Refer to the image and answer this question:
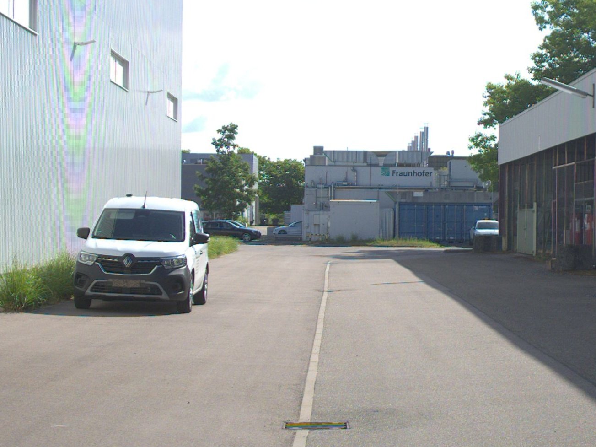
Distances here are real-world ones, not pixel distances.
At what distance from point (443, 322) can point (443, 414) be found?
1036cm

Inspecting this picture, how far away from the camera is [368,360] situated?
683 inches

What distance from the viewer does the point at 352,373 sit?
1611 cm

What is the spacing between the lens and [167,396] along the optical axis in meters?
13.7

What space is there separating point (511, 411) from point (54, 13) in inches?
1046

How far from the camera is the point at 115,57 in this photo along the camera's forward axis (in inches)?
1836

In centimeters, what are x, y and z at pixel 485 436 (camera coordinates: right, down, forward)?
(134, 151, 1114)

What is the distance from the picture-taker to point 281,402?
44.2 ft

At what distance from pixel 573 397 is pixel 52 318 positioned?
10.7m

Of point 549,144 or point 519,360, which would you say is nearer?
point 519,360

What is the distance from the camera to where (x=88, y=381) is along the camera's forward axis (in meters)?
14.5

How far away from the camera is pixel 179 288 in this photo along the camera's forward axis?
23757 mm

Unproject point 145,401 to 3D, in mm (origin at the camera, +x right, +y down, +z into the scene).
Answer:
(-1276, 1487, 13170)

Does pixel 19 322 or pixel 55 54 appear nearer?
pixel 19 322

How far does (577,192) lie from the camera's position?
51.8 m

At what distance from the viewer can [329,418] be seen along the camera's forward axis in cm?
1271

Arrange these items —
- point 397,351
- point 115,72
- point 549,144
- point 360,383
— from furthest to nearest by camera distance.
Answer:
point 549,144 > point 115,72 > point 397,351 > point 360,383

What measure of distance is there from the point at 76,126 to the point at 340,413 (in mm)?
28320

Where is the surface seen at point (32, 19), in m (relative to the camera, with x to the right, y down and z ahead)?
(-5.94, -4.54, 35.33)

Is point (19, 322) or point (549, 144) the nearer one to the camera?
point (19, 322)

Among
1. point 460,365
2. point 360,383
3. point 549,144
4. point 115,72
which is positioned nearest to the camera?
point 360,383

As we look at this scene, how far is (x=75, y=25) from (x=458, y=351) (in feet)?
78.7

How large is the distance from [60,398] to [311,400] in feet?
7.23
